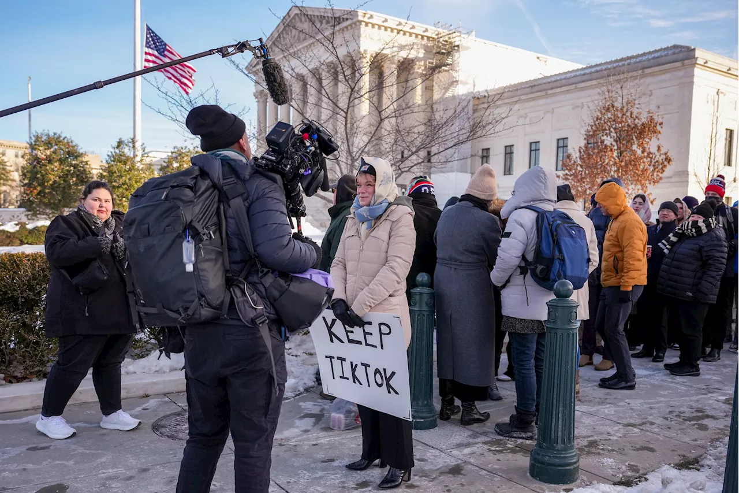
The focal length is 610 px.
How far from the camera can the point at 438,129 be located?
36.5 feet

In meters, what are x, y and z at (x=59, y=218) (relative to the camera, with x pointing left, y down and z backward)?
(2.25, -0.21, -4.41)

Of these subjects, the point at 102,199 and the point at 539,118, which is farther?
the point at 539,118

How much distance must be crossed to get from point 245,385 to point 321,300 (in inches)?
19.6

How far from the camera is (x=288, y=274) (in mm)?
2719

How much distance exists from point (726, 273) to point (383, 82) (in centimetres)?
699

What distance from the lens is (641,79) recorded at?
1372 inches

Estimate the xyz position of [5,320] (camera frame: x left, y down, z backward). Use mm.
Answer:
(3292, 668, -5492)

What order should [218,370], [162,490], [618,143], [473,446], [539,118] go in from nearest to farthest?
[218,370], [162,490], [473,446], [618,143], [539,118]

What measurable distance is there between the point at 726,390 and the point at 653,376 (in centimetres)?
75

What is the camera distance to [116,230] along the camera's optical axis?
15.1ft

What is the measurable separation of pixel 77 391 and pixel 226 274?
347cm

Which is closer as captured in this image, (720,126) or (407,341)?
(407,341)

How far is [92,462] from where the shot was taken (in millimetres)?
4059

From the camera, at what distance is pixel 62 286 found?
448cm

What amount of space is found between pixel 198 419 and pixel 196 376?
0.22 metres

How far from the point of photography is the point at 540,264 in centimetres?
455

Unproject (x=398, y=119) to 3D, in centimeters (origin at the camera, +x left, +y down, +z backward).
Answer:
(-65, -286, -1373)

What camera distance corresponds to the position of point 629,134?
90.8 ft

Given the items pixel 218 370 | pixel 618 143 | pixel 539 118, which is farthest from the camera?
pixel 539 118

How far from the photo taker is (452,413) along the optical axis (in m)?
5.16

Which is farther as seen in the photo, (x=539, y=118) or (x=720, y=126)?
(x=539, y=118)

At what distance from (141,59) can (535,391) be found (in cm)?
1736
